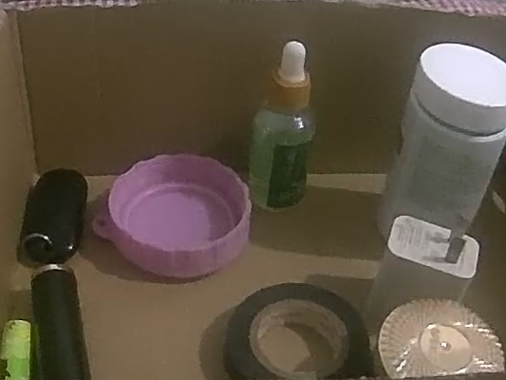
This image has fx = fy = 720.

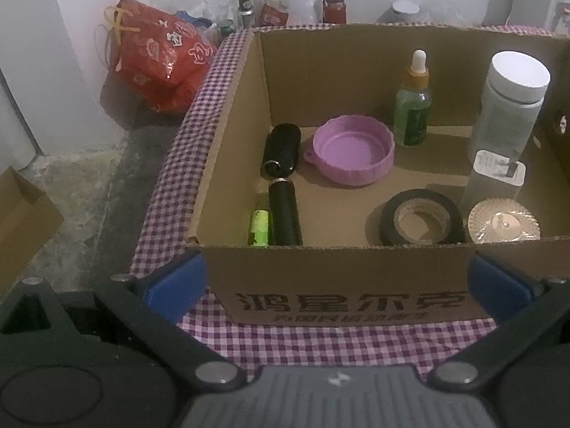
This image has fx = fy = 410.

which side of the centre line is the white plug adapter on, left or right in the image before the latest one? Right
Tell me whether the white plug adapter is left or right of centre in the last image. Right
